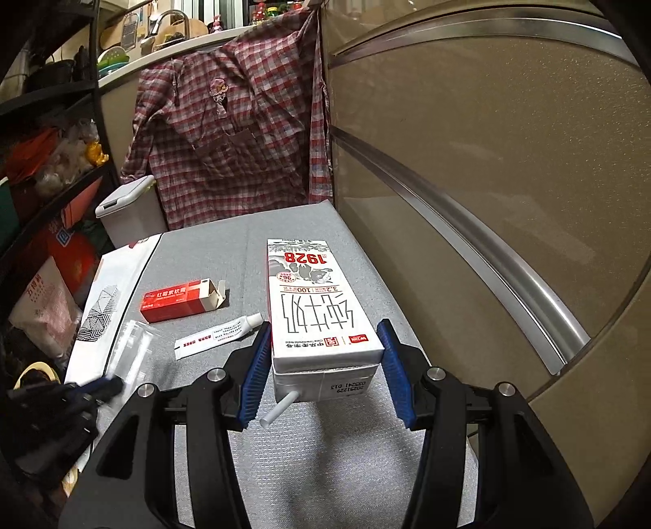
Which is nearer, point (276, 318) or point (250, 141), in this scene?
point (276, 318)

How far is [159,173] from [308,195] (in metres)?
0.590

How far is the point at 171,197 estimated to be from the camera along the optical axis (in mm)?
805

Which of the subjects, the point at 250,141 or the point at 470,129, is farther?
the point at 250,141

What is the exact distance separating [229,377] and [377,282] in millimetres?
263

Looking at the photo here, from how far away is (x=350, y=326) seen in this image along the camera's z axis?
11.1 cm

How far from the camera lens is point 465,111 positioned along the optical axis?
0.443ft

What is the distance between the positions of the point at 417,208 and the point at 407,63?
0.155 metres

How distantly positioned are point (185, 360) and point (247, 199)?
752 millimetres

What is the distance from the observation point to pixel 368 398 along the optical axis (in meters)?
0.201

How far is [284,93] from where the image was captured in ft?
1.615

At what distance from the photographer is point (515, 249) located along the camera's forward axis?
0.409 feet

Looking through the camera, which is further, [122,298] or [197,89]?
[197,89]

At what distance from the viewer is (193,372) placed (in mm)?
218

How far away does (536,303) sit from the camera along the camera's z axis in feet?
0.359

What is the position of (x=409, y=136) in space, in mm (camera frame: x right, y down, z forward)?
(86, -133, 221)

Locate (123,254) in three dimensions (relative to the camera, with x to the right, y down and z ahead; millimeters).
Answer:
(-397, -24, 372)

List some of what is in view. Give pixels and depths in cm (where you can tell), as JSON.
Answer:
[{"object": "short straw", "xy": [281, 409]}, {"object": "plaid shirt", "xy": [236, 134], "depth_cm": 66.1}, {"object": "milk carton", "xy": [317, 309], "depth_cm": 12.1}]
